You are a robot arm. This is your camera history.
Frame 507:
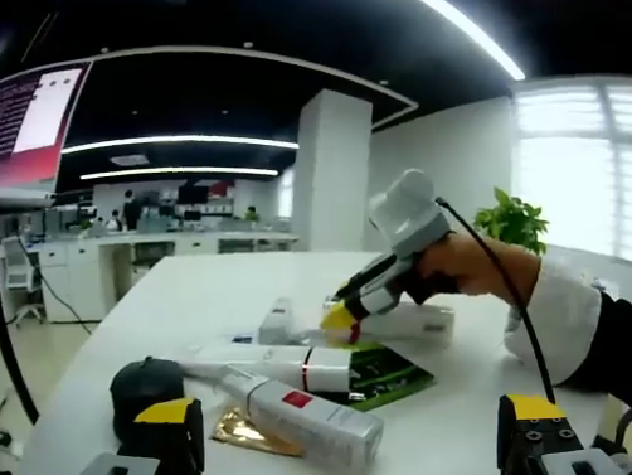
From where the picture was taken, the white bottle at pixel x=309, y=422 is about 0.12 m away.
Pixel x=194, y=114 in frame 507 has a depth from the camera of 3.74 m.
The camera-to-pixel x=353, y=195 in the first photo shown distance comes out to 3.26 m.
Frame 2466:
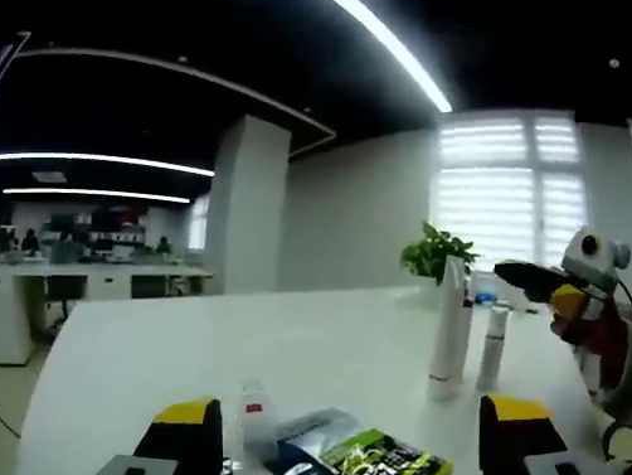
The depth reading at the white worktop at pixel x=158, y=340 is 0.43 m.
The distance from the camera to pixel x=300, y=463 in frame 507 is 0.11 m.
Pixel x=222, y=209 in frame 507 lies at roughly 5.20 m from the camera.
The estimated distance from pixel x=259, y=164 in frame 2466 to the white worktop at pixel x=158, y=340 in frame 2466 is 2.90 m.
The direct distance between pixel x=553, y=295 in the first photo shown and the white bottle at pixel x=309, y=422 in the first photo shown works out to 0.25 m.
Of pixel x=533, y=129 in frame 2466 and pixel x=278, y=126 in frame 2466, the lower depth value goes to pixel x=533, y=129 in frame 2466.
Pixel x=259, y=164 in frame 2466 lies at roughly 3.10 m from the camera.
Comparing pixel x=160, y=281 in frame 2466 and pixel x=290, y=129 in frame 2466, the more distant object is pixel x=290, y=129 in frame 2466.
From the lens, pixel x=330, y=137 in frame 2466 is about 3.62 m away.
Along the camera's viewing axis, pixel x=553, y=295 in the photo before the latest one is 0.18 m out.
